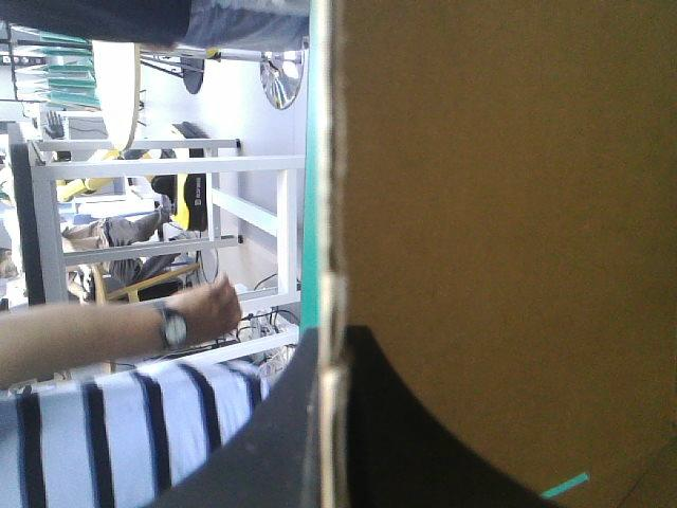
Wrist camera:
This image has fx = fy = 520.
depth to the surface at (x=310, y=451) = 3in.
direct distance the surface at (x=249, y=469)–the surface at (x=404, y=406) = 1in.
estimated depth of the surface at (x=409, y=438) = 3in.
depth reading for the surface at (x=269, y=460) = 3in.
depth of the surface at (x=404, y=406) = 3in.
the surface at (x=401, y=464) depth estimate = 3in.
